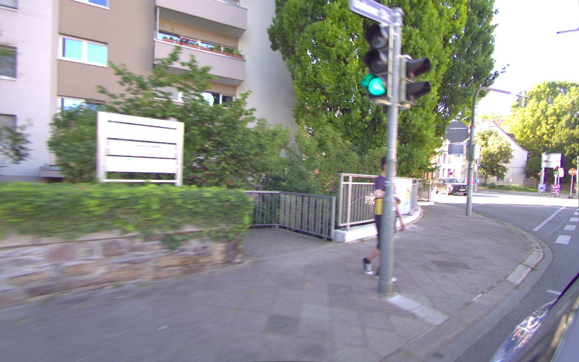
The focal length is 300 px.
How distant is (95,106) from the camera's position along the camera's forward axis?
6702mm

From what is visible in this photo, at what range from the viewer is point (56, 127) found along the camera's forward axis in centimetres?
604

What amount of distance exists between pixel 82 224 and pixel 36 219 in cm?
38

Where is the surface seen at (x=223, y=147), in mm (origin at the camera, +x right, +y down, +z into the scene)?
(-1516, -696, 7319)

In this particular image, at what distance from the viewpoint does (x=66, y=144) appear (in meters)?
5.55

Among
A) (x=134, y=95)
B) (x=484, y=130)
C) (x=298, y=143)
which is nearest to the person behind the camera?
(x=134, y=95)

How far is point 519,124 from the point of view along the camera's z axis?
183 feet

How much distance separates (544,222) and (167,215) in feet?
41.1

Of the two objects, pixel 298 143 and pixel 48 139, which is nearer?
pixel 48 139

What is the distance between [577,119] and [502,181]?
14.3 meters

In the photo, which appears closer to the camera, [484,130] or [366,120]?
[366,120]

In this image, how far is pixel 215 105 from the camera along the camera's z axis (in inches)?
243

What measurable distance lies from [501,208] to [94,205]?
692 inches

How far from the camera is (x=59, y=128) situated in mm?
6041

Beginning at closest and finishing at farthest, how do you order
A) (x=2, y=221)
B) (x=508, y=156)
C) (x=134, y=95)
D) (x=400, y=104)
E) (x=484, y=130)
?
(x=2, y=221), (x=400, y=104), (x=134, y=95), (x=508, y=156), (x=484, y=130)

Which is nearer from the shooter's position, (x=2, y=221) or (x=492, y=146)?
(x=2, y=221)

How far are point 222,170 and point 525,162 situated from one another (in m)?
62.7

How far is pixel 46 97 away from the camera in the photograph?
12.9 metres

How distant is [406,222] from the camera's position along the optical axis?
27.5 ft

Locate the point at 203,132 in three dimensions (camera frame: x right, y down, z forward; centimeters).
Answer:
(-208, -110, 755)

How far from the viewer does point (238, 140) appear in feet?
22.4

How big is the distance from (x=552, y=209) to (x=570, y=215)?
248 centimetres

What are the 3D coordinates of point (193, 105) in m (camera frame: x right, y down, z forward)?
(-2.00, -1.49, 6.47)
